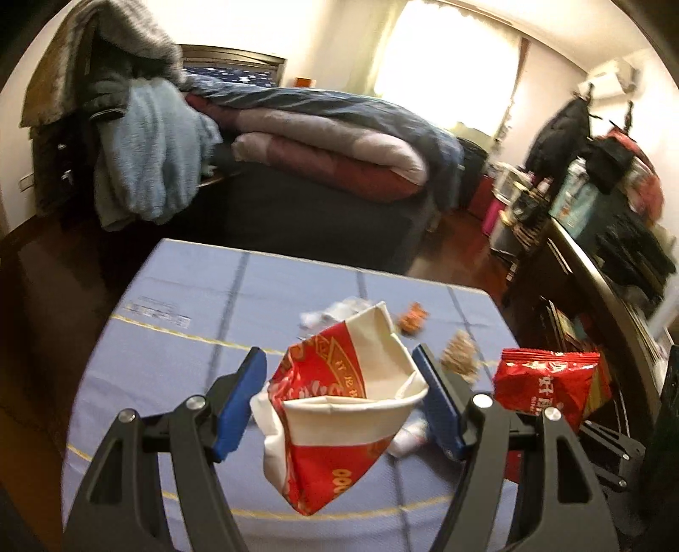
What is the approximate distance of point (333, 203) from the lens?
626mm

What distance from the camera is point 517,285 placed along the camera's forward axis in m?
1.27

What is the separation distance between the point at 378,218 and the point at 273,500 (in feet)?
1.90

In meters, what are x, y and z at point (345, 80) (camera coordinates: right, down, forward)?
(0.055, -2.467, 2.503)

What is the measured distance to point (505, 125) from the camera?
209.0 centimetres

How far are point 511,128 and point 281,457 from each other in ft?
10.84

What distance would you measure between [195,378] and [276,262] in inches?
7.69

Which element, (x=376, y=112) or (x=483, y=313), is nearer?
(x=483, y=313)

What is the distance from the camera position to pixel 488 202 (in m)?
2.36

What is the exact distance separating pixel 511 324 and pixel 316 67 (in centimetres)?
346.4

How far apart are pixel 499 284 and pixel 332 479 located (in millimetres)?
1900

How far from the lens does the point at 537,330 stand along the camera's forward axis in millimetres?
865

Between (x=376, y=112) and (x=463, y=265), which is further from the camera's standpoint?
(x=463, y=265)

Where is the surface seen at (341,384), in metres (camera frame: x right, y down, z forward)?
(0.000, 0.037, 0.089)

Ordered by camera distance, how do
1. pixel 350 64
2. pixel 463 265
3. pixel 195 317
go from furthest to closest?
1. pixel 350 64
2. pixel 463 265
3. pixel 195 317

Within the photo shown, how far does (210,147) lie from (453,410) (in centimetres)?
76.4

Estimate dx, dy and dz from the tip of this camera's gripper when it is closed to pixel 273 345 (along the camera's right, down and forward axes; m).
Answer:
(-0.068, 0.028, 0.120)

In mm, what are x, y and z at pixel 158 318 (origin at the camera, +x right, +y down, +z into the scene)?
(-195, 38, 228)

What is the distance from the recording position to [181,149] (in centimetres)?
47.4

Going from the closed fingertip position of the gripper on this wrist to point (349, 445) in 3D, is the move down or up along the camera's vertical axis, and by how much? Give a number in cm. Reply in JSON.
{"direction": "down", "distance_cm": 1.9}

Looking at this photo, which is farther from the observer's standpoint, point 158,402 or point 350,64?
point 350,64

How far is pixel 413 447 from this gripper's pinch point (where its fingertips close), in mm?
137

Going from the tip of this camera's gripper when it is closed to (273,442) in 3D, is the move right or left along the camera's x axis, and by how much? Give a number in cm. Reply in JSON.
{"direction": "left", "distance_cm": 2.2}

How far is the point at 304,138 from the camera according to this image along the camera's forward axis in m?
0.58

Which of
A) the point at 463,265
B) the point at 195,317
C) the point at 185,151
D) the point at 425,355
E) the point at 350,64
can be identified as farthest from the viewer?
the point at 350,64

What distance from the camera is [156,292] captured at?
0.25 metres

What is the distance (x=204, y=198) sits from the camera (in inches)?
26.74
